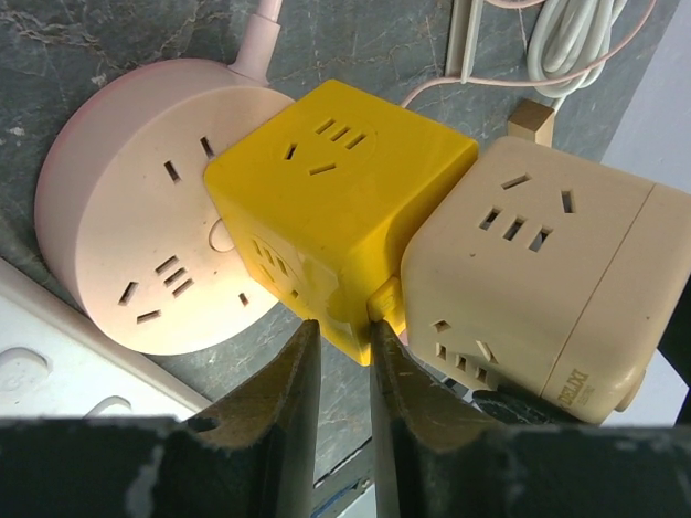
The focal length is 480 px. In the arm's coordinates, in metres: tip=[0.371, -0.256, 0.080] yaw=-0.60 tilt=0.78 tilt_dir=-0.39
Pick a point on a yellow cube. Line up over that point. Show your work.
Yellow cube: at (331, 182)
Spot straight below the gripper: (341, 326)
Gap right in the picture ≈ 0.009 m (measured in the arm's xy plane; from this camera angle, the point appears left of the landing spot)
Gap up in the picture ≈ 0.044 m
Picture right, in the arm's axes = (cos(yaw), sin(yaw)) = (cos(-0.60), sin(-0.60)) = (0.825, -0.565)
Picture up, in the arm's axes = (-sin(yaw), cos(yaw)) = (0.565, 0.825)
Move = gap right × picture right + gap up × picture up = 0.009 × (0.825, -0.565) + 0.044 × (0.565, 0.825) = (0.032, 0.031) m
Goal = tip + move = (0.371, -0.256) + (0.032, 0.031) = (0.403, -0.225) m
Distance to move = √(0.032² + 0.031²) = 0.045 m
Lined up before the move (within 0.02 m)? 0.045 ≥ 0.02, so no
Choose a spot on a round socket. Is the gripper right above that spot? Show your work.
Round socket: at (166, 292)
Spot straight below the gripper: (341, 326)
Gap right in the picture ≈ -0.032 m
Gap up in the picture ≈ 0.003 m
Picture right, in the arm's axes = (cos(yaw), sin(yaw)) = (cos(-0.60), sin(-0.60)) = (0.825, -0.565)
Picture up, in the arm's axes = (-sin(yaw), cos(yaw)) = (0.565, 0.825)
Move = gap right × picture right + gap up × picture up = -0.032 × (0.825, -0.565) + 0.003 × (0.565, 0.825) = (-0.025, 0.021) m
Goal = tip + move = (0.371, -0.256) + (-0.025, 0.021) = (0.346, -0.235) m
Distance to move = √((-0.025)² + 0.021²) = 0.033 m
Lined up (within 0.02 m)? 0.033 ≥ 0.02, so no
